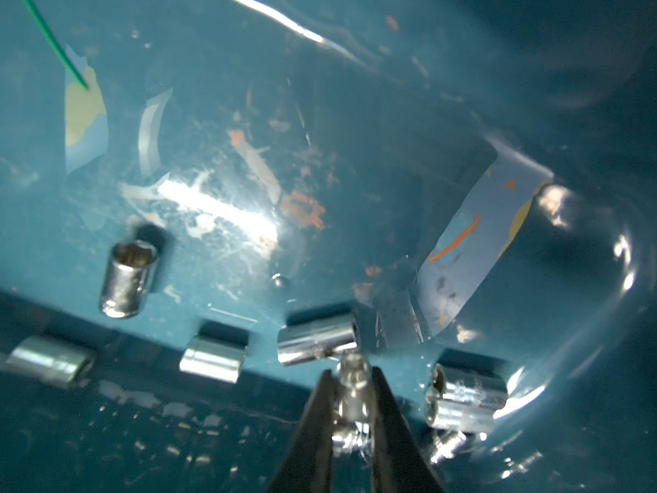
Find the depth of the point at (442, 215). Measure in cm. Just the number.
8.0
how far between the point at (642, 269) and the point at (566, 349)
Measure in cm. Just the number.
3.5
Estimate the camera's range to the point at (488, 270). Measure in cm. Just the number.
8.7
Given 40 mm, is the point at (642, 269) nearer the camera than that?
No
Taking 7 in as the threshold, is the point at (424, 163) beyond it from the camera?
No
